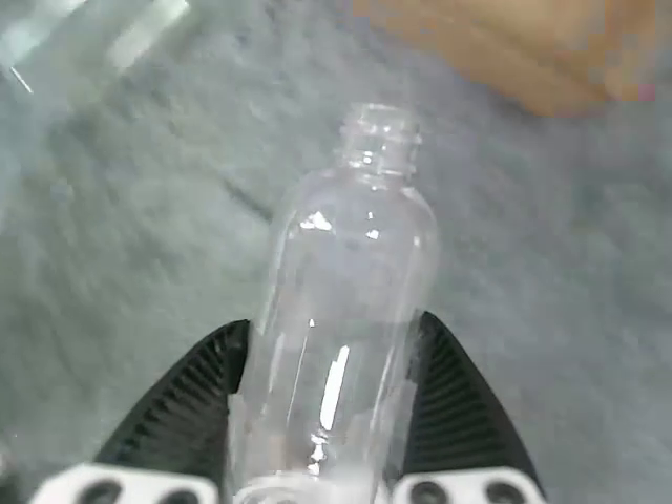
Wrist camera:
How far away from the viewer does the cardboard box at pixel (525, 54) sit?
16.8 centimetres
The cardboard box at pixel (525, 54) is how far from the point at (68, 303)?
23.0 centimetres
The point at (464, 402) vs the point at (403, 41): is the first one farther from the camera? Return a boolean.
false
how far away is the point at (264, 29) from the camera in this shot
21.1 centimetres
